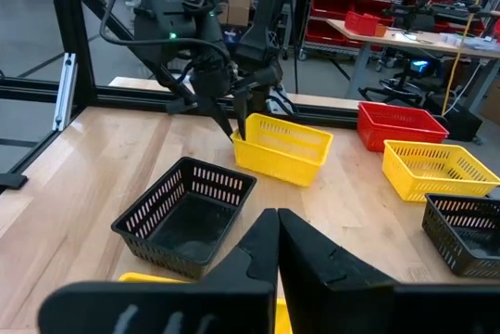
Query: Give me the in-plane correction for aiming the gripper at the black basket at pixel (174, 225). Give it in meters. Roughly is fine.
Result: 0.10 to the left / 0.15 down
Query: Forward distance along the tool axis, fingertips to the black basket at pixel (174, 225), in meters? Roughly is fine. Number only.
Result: 0.23
